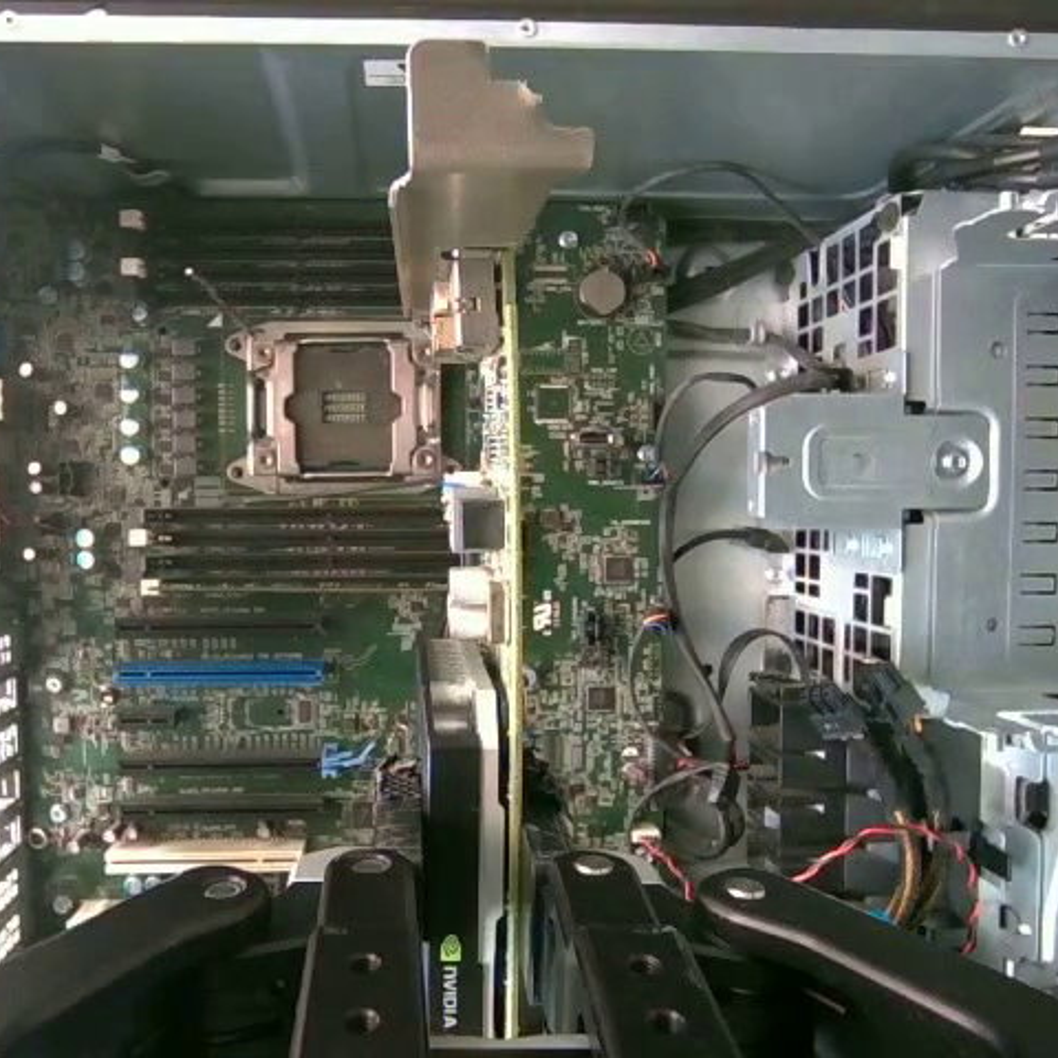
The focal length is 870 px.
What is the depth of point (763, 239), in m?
0.398
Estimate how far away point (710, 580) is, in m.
0.405
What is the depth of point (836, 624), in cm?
36.4
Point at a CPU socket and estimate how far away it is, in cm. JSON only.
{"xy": [344, 395], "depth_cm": 37.9}
